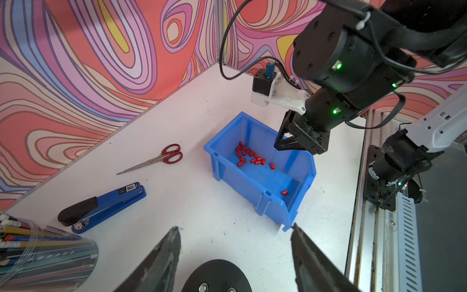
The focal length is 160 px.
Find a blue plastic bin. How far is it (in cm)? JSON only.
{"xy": [281, 178], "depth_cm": 45.3}
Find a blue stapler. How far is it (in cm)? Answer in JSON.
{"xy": [83, 215], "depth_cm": 34.0}
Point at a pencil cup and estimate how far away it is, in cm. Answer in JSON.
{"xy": [47, 258], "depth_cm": 24.4}
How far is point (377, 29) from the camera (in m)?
0.149
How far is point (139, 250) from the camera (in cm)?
34.5
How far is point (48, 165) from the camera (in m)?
0.445
